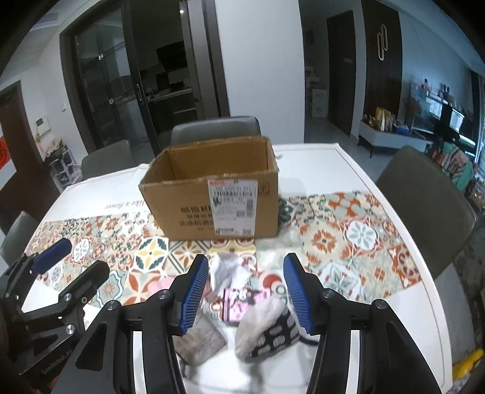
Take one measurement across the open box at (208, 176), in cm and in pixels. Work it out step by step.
Actual span ≈ 20.6 cm
Edges: (207, 140), (210, 239)
Apparent span = √((210 - 207)² + (239 - 140)²) = 99 px
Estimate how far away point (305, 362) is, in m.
0.190
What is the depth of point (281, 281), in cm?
29.5
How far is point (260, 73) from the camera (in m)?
1.089
